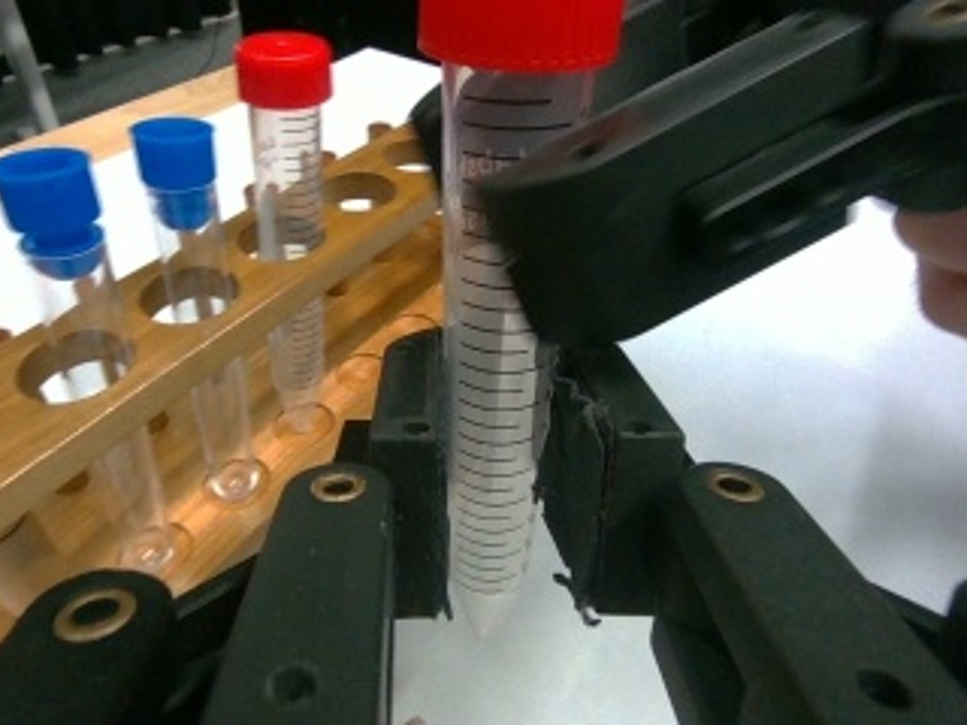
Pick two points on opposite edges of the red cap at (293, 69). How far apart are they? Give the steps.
True size ≈ 1.9 cm
Edge pixels: (237, 69), (327, 69)
Size in the image = 327 − 237 = 90 px
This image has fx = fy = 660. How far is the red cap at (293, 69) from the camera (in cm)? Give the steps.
Depth = focal length × true size / size in the image = 660 × 1.9 / 90 = 13.9 cm
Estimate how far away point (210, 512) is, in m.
0.19
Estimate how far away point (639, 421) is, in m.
0.07
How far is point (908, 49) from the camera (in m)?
0.07
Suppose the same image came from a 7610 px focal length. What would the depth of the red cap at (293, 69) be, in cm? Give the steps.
Depth = focal length × true size / size in the image = 7610 × 1.9 / 90 = 160.7 cm
